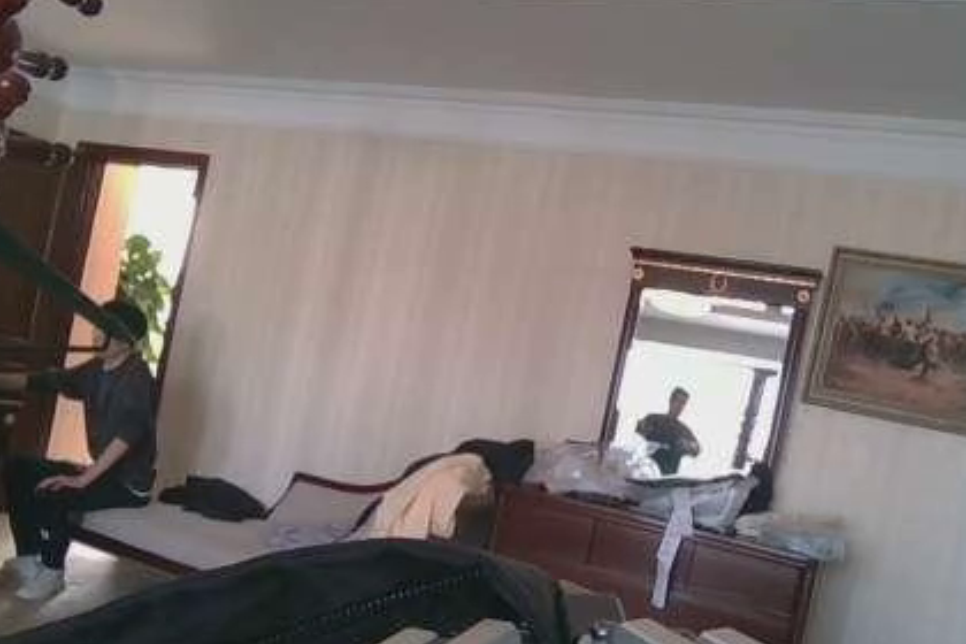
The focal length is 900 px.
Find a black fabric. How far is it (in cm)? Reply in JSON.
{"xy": [210, 497], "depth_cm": 425.7}
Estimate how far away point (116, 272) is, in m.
5.019
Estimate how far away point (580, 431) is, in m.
3.821
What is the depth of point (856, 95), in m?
3.270
